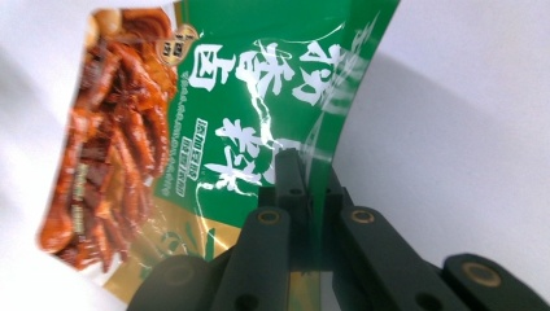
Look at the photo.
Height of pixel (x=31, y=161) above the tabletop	0.000 metres.
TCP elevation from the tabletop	0.021 metres.
